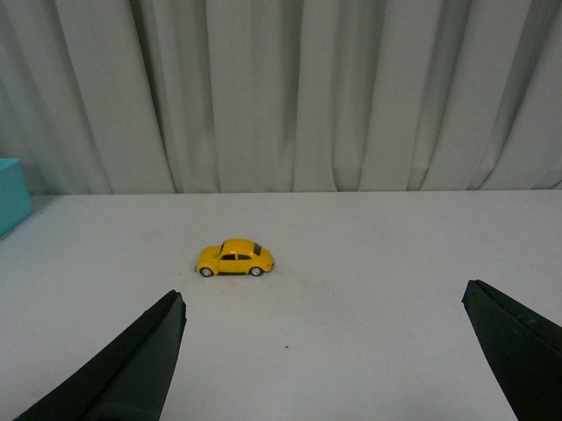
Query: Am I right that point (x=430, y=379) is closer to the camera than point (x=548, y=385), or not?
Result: no
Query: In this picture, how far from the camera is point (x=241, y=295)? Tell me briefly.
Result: It's about 0.462 m away.
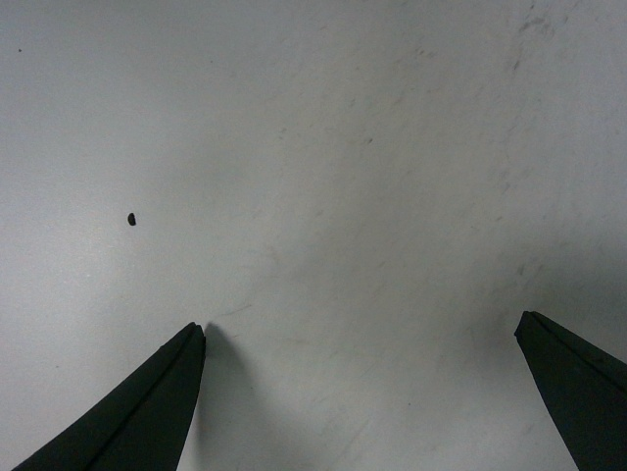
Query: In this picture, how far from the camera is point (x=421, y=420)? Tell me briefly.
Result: It's about 0.100 m away.
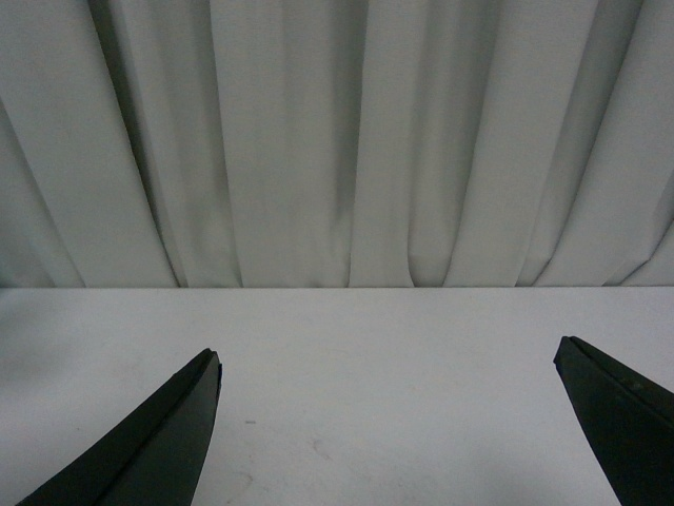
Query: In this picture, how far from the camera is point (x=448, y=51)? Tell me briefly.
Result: It's about 0.391 m away.
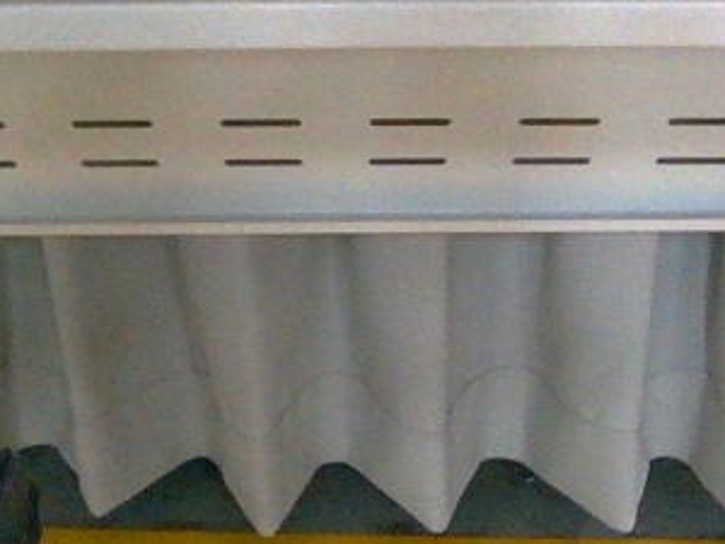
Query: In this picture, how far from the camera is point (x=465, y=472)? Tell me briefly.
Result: It's about 0.765 m away.
